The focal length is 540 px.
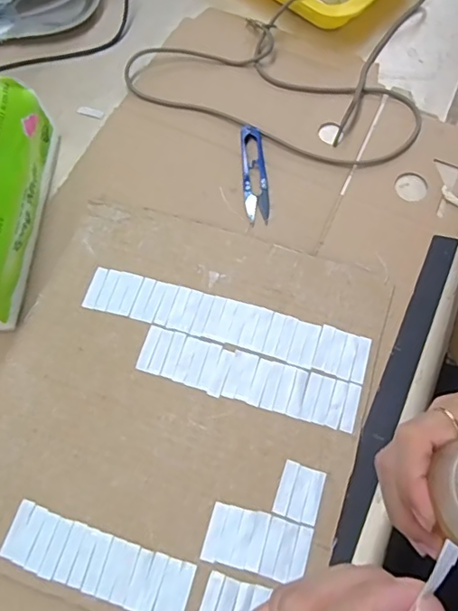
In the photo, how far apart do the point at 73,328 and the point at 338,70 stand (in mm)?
358

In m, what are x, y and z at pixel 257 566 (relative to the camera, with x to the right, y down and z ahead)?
(0.021, 0.174, 0.394)

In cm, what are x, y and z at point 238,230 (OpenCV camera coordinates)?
(1.0, -6.8, 47.7)

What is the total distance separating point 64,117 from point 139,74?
87mm

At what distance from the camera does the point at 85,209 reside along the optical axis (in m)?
0.49

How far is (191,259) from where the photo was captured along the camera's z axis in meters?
0.47

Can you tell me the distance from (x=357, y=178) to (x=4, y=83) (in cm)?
31.6

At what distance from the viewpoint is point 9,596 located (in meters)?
0.41

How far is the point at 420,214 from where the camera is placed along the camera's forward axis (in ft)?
1.56

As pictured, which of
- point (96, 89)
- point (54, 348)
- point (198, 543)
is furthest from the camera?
point (96, 89)

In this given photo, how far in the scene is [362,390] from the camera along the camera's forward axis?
0.43 m

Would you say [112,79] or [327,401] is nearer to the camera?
[327,401]

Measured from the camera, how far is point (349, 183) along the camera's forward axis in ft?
1.61

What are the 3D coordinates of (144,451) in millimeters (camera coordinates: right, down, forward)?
(-61, 105, 426)

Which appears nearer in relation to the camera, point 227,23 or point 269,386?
point 269,386

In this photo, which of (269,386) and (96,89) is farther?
(96,89)

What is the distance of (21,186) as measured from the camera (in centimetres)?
44.5

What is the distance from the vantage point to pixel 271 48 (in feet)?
1.72

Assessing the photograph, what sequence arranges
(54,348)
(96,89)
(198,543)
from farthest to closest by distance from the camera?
(96,89)
(54,348)
(198,543)

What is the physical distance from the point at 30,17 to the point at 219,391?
44.2 cm

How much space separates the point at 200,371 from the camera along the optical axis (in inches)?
17.35

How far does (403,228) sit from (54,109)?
1.174 feet

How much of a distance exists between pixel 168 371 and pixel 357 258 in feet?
0.60
